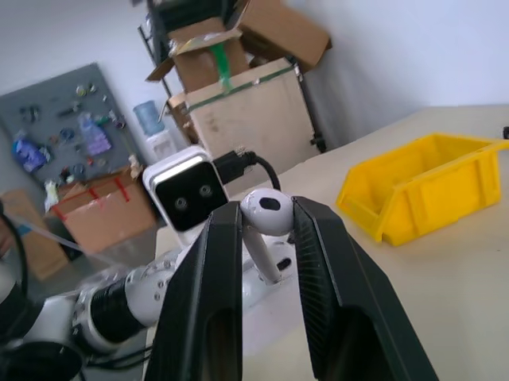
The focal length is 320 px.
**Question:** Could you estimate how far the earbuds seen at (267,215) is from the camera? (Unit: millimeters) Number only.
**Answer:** 97

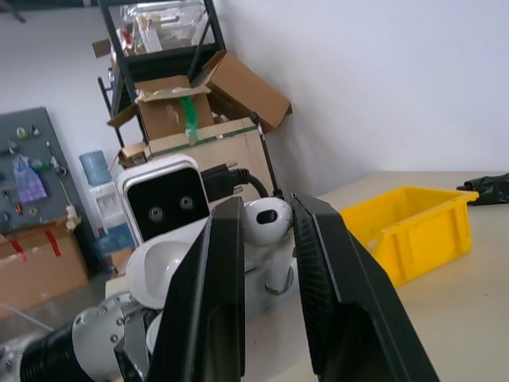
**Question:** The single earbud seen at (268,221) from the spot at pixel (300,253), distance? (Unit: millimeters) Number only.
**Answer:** 18

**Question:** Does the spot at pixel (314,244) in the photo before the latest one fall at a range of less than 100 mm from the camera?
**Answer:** Yes

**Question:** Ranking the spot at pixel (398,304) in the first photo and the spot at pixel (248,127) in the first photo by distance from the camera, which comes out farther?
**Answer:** spot at pixel (248,127) in the first photo

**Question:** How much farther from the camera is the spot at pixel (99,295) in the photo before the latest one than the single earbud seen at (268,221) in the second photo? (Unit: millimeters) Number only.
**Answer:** 192

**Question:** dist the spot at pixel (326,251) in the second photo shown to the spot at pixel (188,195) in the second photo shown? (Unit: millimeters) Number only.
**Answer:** 113

